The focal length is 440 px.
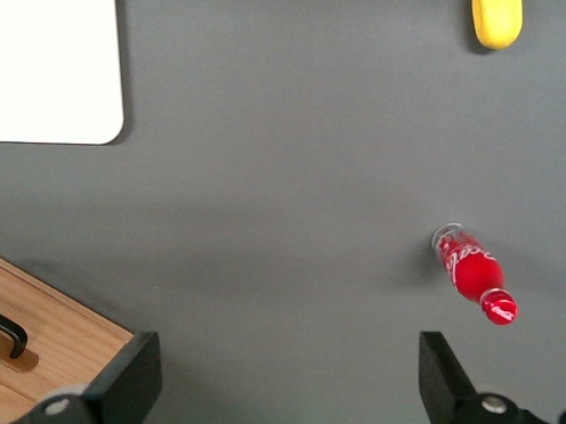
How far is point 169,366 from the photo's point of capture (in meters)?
0.643

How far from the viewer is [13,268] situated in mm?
614

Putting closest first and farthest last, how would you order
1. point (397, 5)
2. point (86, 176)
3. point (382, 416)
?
point (397, 5) < point (86, 176) < point (382, 416)

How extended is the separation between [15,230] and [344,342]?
0.466m

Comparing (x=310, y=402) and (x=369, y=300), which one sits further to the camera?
(x=310, y=402)

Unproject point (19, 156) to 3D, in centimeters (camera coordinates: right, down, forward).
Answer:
(-33.6, -7.2, 57.9)

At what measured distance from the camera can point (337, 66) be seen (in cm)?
50.9

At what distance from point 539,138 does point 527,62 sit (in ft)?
0.303

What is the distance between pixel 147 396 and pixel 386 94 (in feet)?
1.488

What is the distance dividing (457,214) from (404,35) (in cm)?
22.9

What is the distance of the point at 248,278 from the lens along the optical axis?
59.4 cm

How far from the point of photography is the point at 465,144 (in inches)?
20.38

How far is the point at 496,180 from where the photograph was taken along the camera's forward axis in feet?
1.725

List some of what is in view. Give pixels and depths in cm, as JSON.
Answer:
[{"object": "coke bottle", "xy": [475, 275], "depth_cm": 42.3}, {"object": "cream-white tray", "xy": [27, 29], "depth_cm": 53.2}]

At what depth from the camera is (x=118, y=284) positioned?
0.616 meters

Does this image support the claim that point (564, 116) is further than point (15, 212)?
No

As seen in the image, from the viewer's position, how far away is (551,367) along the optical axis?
1.923ft

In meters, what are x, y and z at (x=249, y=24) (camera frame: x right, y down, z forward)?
(-0.039, -0.220, 0.507)
